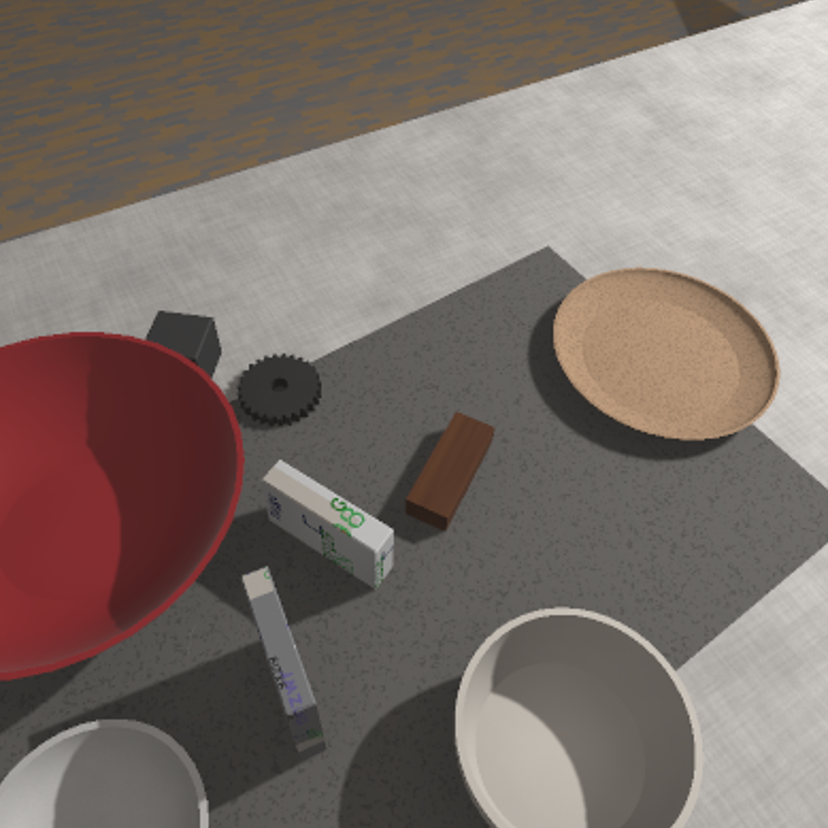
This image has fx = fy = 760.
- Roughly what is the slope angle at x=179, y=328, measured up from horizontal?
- 0 deg.
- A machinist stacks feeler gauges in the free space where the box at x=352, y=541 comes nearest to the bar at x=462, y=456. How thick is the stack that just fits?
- 1 inch.
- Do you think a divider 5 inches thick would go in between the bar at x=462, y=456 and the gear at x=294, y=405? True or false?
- False.
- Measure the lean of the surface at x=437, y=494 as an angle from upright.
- 90 deg.
